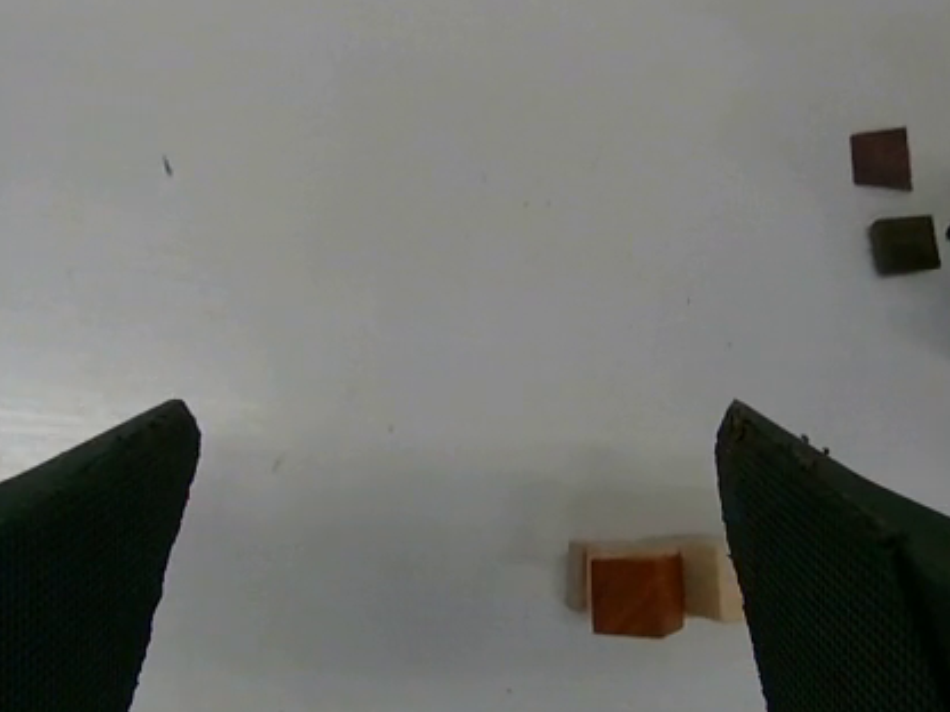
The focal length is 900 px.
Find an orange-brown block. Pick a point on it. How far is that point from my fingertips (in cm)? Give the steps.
Where the fingertips would meet: at (449, 414), depth ≈ 14.9 cm
Orange-brown block: at (635, 592), depth ≈ 35.3 cm
Forward = object depth - fingertip depth = 35.3 - 14.9 = 20.4 cm
Right of the fingertips ≈ 6.5 cm
Down from the fingertips ≈ 9.3 cm
Straight-line distance = sqrt(forward^2 + right^2 + down^2) = sqrt(20.4^2 + 6.5^2 + 9.3^2) = 23.3 cm
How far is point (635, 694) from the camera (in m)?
0.404
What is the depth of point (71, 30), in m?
0.382
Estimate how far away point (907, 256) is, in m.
0.474
